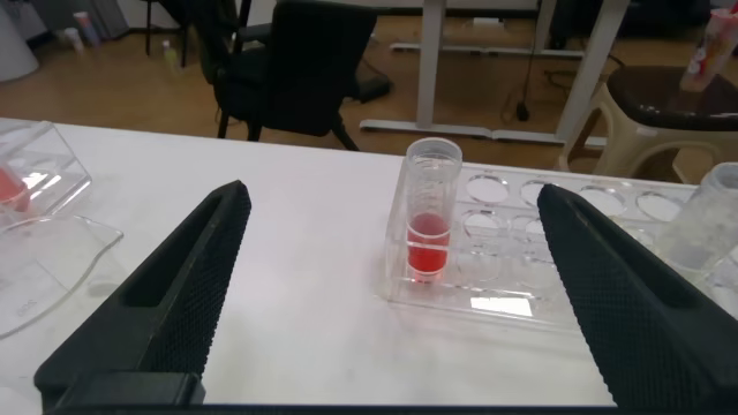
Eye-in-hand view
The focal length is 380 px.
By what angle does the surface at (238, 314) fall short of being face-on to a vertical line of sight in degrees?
0°.

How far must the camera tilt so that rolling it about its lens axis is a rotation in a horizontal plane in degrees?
45°.

